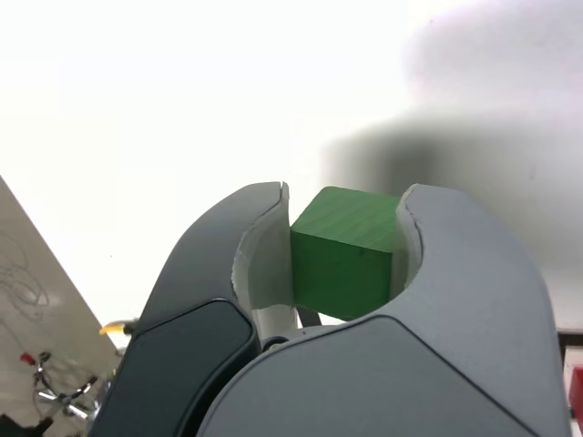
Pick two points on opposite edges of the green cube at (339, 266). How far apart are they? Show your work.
Real span ≈ 4.8 cm
Edges: (332, 316), (352, 189)
Span in the image = √((352 - 332)² + (316 - 189)²) = 129 px
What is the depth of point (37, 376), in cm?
238.6
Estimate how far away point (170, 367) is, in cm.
6.4
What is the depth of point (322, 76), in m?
0.22
